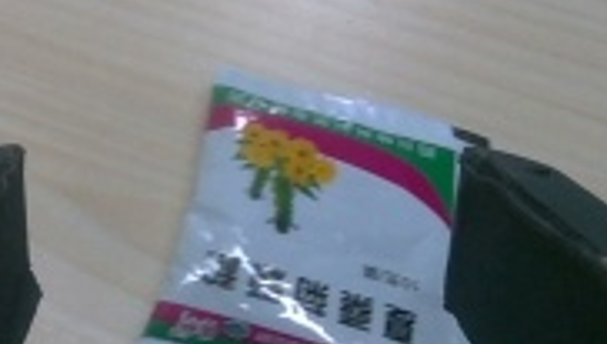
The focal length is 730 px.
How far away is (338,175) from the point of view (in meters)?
0.16

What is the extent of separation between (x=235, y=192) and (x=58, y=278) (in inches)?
1.59

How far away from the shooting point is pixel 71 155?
0.526 ft

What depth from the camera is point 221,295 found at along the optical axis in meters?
0.14

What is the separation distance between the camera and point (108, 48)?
181 millimetres

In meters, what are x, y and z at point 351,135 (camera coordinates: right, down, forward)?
(0.010, -0.009, 0.171)

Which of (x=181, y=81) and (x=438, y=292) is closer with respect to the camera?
(x=438, y=292)

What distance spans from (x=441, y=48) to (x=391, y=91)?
24mm

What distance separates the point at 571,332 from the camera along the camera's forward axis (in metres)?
0.08

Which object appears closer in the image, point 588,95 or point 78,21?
point 78,21

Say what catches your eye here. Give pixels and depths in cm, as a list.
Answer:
- small white sachet (318, 262): 14.8 cm

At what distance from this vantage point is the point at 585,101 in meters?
0.20

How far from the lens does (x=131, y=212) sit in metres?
0.15

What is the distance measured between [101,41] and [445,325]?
106 mm

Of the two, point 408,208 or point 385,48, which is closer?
point 408,208

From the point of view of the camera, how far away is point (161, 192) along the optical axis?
16.0 centimetres

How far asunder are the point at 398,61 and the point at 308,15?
28 millimetres

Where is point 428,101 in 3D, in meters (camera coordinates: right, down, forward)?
(0.031, -0.018, 0.193)
